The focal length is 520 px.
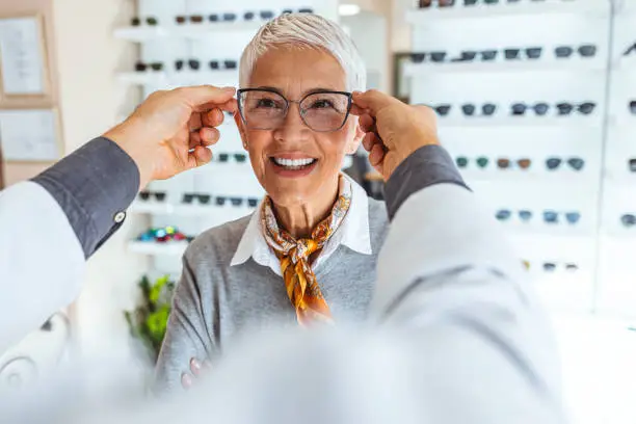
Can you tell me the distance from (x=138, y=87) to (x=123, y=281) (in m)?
1.41

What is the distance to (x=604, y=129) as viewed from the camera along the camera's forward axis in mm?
3039

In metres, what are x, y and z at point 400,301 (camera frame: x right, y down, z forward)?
(0.05, 0.06, 0.34)

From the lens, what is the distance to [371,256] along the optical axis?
1191 millimetres

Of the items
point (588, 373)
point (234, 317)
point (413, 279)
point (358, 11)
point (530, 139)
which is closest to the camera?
point (413, 279)

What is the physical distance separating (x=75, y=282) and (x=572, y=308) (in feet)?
10.9

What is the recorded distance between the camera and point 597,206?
3066 millimetres

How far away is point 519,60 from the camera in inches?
117

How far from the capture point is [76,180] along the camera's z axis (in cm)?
48

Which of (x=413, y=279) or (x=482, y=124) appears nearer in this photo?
(x=413, y=279)

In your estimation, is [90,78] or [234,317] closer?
[234,317]

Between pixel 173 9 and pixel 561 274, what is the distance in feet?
10.4

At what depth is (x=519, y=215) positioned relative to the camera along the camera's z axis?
3.16 m

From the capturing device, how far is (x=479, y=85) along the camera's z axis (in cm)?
331

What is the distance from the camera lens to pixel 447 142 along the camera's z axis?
3.38 meters

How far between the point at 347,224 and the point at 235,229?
11.6 inches

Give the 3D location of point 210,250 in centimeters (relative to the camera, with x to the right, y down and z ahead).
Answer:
(-25, 9, 124)

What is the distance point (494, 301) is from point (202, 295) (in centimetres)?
94

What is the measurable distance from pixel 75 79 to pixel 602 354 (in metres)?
3.51

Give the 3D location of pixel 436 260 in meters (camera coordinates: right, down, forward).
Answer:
(0.08, 0.03, 0.35)

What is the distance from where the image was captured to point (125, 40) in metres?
3.70

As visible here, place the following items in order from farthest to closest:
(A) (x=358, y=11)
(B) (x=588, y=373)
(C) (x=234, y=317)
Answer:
(A) (x=358, y=11)
(B) (x=588, y=373)
(C) (x=234, y=317)

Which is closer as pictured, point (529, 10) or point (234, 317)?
point (234, 317)
